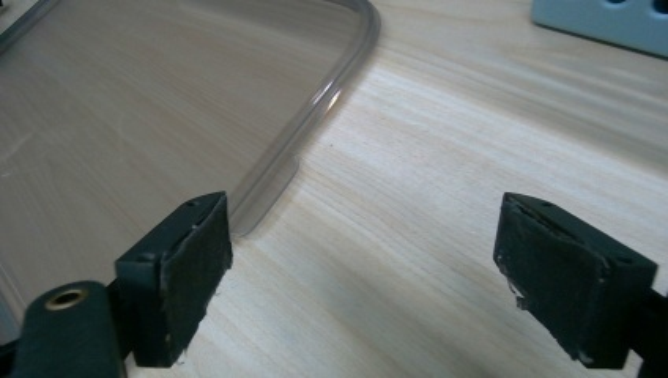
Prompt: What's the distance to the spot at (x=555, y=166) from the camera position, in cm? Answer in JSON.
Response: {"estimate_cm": 12.5}

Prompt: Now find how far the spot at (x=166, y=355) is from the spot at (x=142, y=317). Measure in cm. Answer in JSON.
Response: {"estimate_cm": 0.9}

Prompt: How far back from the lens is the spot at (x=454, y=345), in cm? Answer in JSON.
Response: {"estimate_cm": 11.0}

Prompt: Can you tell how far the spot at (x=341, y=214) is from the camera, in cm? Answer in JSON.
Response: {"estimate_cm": 14.0}

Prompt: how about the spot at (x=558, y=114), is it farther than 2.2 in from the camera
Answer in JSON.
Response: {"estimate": true}

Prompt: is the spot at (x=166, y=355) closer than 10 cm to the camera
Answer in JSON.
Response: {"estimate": true}

